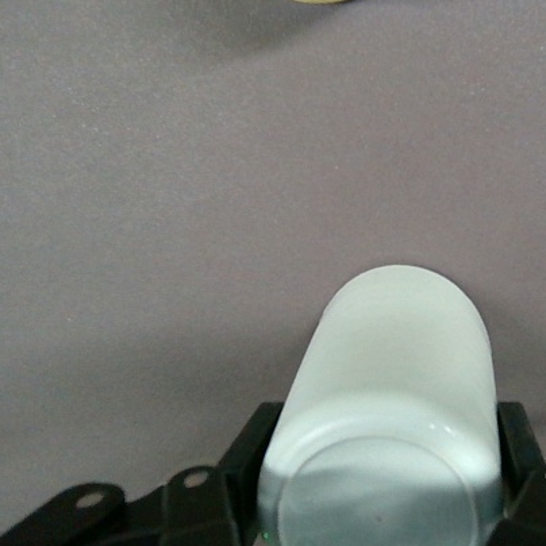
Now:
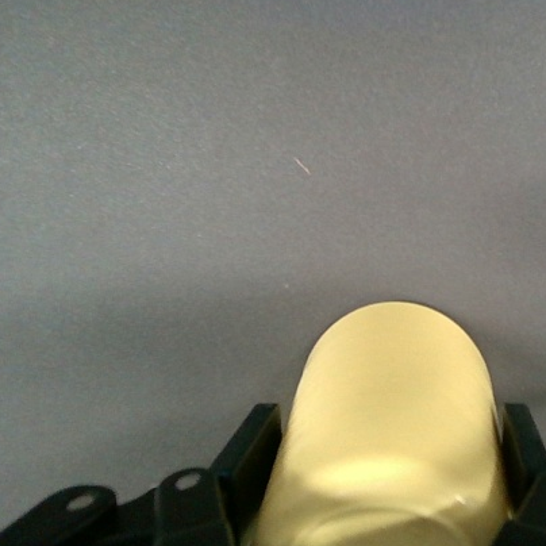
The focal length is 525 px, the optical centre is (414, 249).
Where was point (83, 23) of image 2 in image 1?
out of view
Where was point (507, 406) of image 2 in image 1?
on the gripper
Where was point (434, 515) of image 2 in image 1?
out of view
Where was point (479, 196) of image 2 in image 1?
out of view
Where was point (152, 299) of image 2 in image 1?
out of view
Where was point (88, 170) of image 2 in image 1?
out of view
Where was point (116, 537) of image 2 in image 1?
on the gripper
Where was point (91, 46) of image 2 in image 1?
out of view
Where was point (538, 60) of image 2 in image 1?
out of view
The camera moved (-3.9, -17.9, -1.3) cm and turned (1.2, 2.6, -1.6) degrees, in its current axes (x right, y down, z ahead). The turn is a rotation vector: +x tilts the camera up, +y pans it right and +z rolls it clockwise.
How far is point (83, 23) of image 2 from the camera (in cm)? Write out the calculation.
In image 1: out of view, so can't triangulate
Estimated depth ≈ 16.5 cm
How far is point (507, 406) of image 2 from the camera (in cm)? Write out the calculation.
In image 1: it moves with the camera, so can't triangulate
Estimated depth ≈ 15.2 cm
